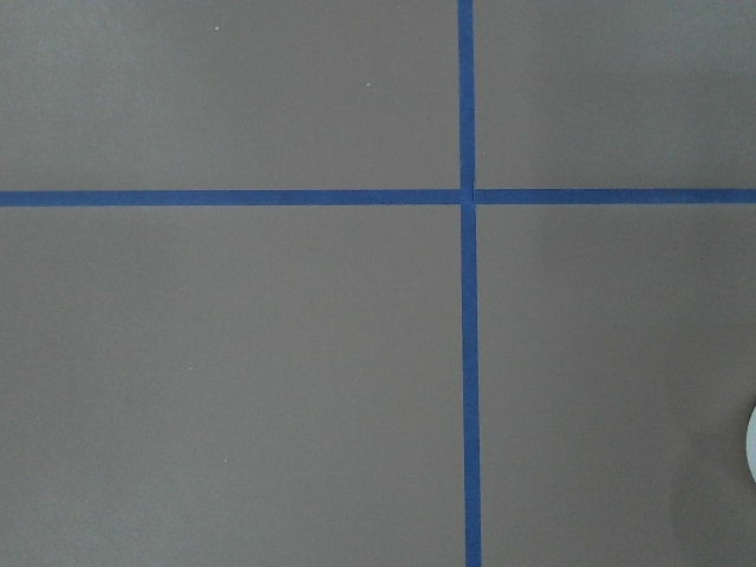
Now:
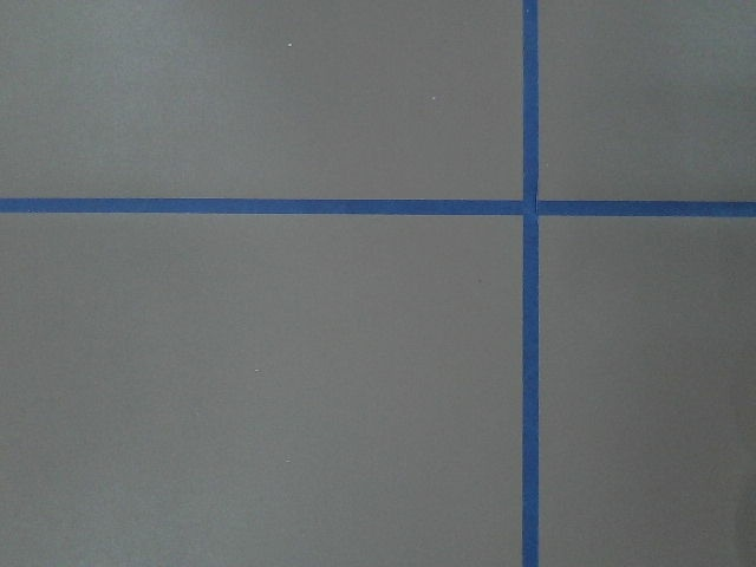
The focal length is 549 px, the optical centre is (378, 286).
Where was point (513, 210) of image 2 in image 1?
[450, 199]
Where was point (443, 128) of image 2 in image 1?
[379, 116]
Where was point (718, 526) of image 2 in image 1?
[653, 507]
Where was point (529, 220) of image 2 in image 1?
[467, 209]
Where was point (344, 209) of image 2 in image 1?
[278, 200]
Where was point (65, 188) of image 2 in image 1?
out of view
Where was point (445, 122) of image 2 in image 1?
[381, 110]
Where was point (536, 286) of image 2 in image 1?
[474, 276]
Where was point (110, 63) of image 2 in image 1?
[25, 47]
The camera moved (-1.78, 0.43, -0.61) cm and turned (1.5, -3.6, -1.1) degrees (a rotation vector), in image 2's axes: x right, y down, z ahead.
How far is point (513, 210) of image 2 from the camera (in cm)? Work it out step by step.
Match in image 1: (450, 199)
Lens distortion: small
Corrected for the turn = (450, 199) rotated by (-1.5, 3.6, 1.1) degrees = (487, 215)
Shift in x = 487 - 513 = -26 px
Pixels from centre = 487 - 378 = 109 px
Depth = (focal length * move right - pixels from centre * move ahead) / shift = (549 * (-1.78) - 109 * (-0.61)) / (-26) = (-977.22 - (-66.49)) / (-26) = -910.73 / (-26) = 35.0 cm
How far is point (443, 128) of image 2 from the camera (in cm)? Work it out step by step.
Match in image 1: (379, 116)
Lens distortion: small
Corrected for the turn = (379, 116) rotated by (-1.5, 3.6, 1.1) degrees = (417, 132)
Shift in x = 417 - 443 = -26 px
Pixels from centre = 417 - 378 = 39 px
Depth = (focal length * move right - pixels from centre * move ahead) / shift = (549 * (-1.78) - 39 * (-0.61)) / (-26) = (-977.22 - (-23.79)) / (-26) = -953.43 / (-26) = 36.7 cm
